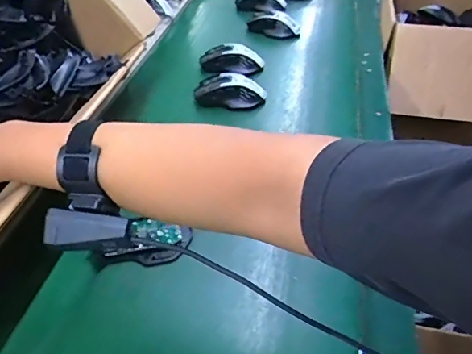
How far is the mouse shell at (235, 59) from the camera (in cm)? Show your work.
Edges: (200, 57), (264, 62)
Actual size ~ 12.1 cm
Size in the image = sqrt((264 - 200)**2 + (62 - 57)**2) = 64 px
Focal length ~ 470 px
Depth = focal length * actual size / size in the image = 470 * 12.1 / 64 = 88.9 cm
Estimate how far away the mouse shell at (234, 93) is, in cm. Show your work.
Edges: (194, 90), (266, 97)
Actual size ~ 12.2 cm
Size in the image = sqrt((266 - 194)**2 + (97 - 90)**2) = 72 px
Depth = focal length * actual size / size in the image = 470 * 12.2 / 72 = 79.6 cm
